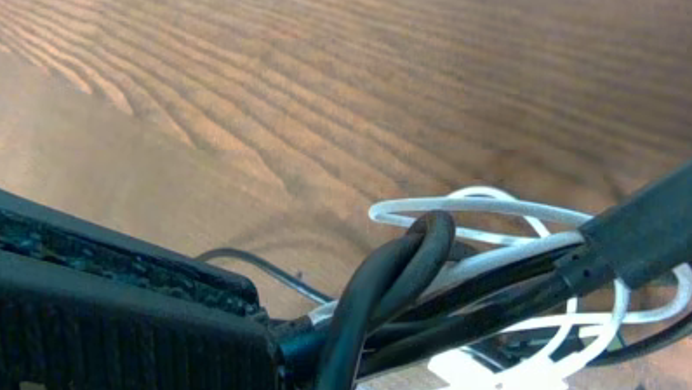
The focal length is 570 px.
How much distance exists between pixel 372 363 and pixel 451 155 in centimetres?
19.0

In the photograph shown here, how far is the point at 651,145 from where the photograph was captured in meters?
0.244

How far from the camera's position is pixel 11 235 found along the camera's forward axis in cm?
6.0

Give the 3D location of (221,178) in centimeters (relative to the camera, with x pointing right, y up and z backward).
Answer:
(-7.8, 1.0, -34.8)

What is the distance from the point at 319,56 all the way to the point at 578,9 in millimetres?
140

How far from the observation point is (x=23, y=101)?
19.26 inches

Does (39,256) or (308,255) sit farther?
(308,255)

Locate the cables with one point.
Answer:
(489, 291)

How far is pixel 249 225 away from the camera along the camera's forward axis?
326mm

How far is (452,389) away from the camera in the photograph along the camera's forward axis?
23.6 centimetres

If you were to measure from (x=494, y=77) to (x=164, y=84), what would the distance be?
23.5cm

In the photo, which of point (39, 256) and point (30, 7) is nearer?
point (39, 256)

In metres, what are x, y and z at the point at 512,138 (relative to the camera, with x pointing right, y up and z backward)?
(0.076, 0.026, -0.272)

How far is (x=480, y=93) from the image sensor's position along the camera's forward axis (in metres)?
0.287

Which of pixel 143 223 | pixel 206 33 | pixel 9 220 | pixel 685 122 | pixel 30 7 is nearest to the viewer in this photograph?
pixel 9 220

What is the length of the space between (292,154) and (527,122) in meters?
0.128

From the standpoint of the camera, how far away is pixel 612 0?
0.895 feet

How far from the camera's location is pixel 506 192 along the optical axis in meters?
0.264
